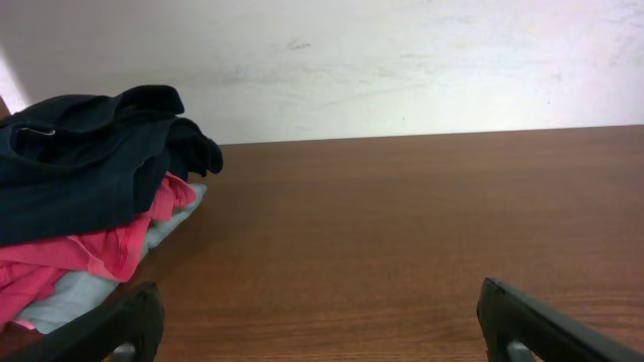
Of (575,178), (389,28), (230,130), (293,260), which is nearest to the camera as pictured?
(293,260)

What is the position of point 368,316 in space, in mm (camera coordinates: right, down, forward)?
(39, 117, 285)

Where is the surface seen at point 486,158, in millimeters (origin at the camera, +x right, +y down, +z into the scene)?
(263, -38, 528)

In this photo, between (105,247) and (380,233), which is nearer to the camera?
(105,247)

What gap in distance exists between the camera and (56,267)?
0.283 metres

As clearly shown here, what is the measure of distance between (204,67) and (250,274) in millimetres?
397

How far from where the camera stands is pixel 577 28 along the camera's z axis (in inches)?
20.83

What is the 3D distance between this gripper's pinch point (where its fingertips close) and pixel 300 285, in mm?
234

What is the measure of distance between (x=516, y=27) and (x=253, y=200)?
1.656 feet

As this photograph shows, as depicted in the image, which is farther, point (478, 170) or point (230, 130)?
point (230, 130)

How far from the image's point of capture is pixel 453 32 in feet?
1.757

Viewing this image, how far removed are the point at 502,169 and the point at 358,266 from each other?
0.992ft

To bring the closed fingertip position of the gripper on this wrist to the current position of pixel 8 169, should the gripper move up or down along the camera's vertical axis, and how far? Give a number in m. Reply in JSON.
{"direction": "up", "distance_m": 0.043}

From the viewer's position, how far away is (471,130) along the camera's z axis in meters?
0.620

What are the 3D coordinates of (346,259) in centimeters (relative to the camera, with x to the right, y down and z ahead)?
(2.4, 8.3, 34.6)

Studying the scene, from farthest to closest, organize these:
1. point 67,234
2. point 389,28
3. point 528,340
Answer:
point 389,28
point 67,234
point 528,340

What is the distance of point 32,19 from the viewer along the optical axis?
1.748ft

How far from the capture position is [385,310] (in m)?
0.289

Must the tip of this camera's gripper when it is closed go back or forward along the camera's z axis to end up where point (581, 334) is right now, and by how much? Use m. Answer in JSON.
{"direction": "back", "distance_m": 0.033}

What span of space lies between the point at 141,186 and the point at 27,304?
14.6 centimetres

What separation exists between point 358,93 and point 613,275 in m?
0.430

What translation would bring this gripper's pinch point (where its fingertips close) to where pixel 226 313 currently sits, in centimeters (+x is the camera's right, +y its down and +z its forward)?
(-8.7, 8.5, 19.9)

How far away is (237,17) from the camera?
527mm

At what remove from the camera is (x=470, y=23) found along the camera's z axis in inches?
20.79

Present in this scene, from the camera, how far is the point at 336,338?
0.880 feet

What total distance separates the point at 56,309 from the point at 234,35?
446 mm

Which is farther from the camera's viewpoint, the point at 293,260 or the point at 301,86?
the point at 301,86
